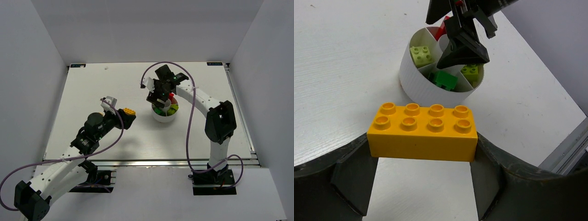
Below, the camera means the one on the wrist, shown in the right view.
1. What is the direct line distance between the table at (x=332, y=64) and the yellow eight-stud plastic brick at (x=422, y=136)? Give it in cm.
32.9 cm
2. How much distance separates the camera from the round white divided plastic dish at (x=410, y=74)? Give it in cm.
33.6 cm
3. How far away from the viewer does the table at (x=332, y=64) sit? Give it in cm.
36.2 cm
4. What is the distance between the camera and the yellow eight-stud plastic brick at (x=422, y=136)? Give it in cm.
11.3 cm
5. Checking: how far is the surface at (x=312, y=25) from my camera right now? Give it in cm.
37.9 cm
